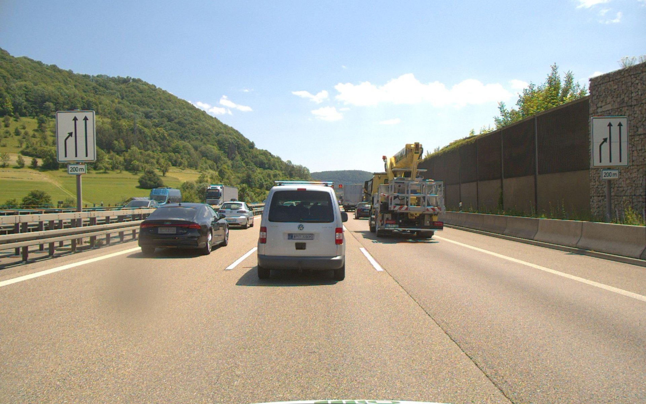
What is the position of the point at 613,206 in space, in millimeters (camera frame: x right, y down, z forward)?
(10500, 275, 20013)

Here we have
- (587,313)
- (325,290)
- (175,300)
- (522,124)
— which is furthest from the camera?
(522,124)

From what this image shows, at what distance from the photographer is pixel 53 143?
17687 mm

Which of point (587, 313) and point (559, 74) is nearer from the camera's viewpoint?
point (587, 313)

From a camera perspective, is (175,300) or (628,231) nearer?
(175,300)

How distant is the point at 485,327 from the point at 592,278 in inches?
220

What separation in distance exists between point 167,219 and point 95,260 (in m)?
2.00

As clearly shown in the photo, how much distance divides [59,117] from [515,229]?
1839 cm

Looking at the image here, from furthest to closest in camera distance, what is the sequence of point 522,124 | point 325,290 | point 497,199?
1. point 497,199
2. point 522,124
3. point 325,290

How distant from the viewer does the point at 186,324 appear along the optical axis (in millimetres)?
6711

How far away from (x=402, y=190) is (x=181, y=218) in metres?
10.8

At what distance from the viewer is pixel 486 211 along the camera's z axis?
109ft

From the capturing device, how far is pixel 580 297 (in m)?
8.87

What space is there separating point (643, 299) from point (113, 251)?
13703mm

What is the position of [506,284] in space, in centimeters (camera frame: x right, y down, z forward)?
(335, 153, 1020)

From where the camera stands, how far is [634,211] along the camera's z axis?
16063 millimetres

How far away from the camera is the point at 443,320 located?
705 cm

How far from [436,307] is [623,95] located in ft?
51.0

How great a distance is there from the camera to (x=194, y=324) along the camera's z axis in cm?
675

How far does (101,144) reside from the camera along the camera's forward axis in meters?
18.0

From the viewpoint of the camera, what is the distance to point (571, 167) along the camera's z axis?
75.2 ft

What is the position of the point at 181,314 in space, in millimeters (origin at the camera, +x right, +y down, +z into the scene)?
(-1970, 1490, 7307)
